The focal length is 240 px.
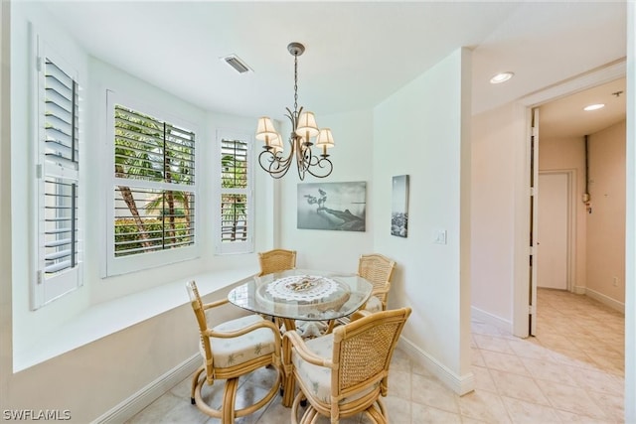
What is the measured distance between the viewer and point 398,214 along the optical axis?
8.39 feet

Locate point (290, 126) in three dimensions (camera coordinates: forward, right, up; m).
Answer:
(3.51, -0.40, 1.25)

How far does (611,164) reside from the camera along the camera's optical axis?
3484 millimetres

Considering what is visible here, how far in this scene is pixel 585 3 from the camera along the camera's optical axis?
1.46 m

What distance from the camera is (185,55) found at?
197 centimetres

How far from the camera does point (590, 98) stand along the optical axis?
2.69 metres

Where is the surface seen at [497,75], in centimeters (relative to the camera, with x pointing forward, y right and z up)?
(227, 169, 129)

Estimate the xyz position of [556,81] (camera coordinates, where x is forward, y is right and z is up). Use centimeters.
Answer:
(235, 233, 127)

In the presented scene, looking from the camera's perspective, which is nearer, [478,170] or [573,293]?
[478,170]

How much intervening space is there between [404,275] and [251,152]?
2555 mm

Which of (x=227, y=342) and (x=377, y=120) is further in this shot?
(x=377, y=120)

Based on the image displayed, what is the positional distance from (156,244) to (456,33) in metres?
3.26

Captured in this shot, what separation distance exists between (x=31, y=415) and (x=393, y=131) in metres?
3.38

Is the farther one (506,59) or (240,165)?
(240,165)

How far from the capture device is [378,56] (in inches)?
78.1

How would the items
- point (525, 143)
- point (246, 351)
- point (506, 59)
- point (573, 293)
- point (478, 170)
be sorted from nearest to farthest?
point (246, 351), point (506, 59), point (525, 143), point (478, 170), point (573, 293)

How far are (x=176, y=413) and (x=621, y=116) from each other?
5885 mm

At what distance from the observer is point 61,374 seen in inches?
54.2

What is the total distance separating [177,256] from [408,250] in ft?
8.43

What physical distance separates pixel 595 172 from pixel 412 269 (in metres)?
3.80

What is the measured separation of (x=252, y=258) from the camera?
135 inches

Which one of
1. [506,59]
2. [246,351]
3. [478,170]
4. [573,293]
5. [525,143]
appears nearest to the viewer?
[246,351]

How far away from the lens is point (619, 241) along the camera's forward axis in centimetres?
335
